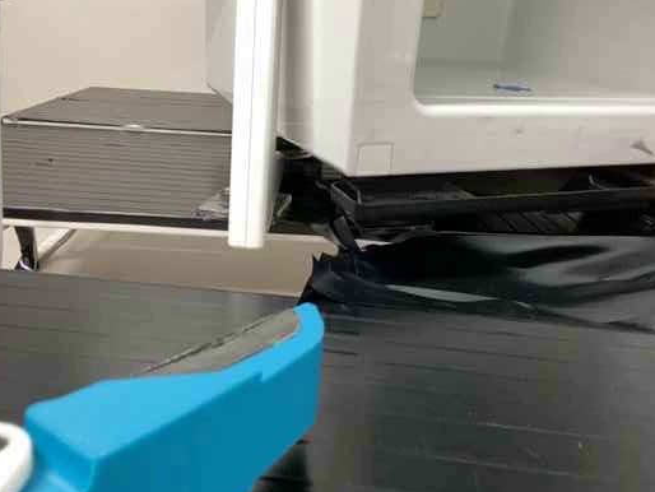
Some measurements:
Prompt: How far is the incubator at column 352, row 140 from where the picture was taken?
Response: The incubator at column 352, row 140 sits about 30.3 cm away.

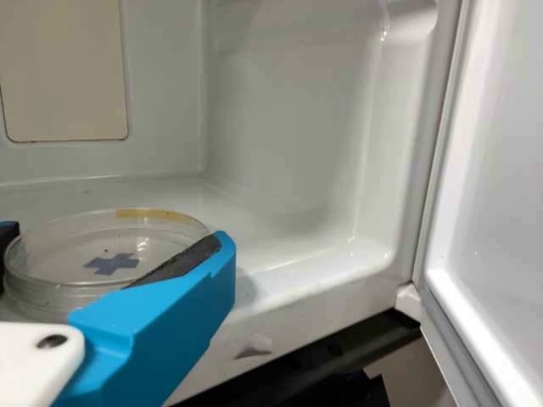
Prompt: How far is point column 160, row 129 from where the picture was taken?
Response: Point column 160, row 129 sits about 41.4 cm away.

